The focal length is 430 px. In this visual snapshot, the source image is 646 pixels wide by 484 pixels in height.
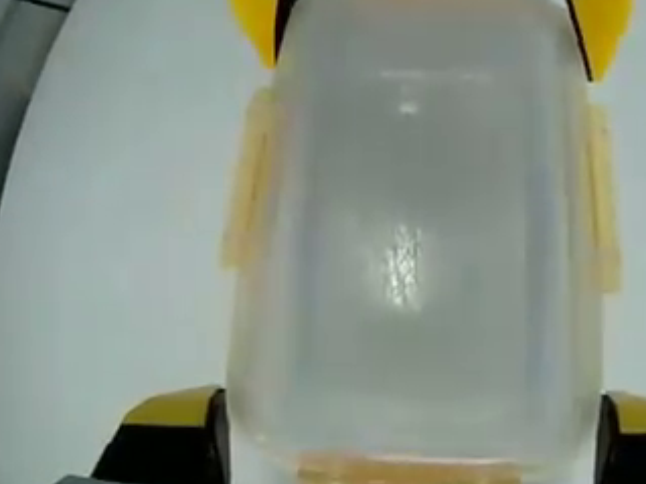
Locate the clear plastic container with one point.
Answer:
[414,233]

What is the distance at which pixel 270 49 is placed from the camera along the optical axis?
0.513 ft

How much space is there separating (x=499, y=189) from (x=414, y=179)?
3.5 cm

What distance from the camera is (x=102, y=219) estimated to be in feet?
0.746

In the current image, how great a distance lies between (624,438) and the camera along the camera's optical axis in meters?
0.069

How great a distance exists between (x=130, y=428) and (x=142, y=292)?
0.139m

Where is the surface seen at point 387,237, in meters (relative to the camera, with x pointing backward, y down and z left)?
(-0.168, -0.002, -0.025)

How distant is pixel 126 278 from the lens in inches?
8.49

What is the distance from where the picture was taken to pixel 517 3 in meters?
0.152

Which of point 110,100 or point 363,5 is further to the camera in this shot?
point 110,100

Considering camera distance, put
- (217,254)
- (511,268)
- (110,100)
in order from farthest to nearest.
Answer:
1. (110,100)
2. (217,254)
3. (511,268)

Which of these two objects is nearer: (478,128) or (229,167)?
(478,128)

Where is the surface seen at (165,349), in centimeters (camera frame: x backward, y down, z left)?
(-20.3, 5.4, 8.1)

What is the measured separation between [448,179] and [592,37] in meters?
0.079

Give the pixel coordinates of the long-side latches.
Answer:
(602, 203)

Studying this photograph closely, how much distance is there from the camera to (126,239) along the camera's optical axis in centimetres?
22.1

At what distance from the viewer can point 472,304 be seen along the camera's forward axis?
0.505 ft

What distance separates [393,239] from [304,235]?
0.116 ft

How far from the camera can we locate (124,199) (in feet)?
0.744
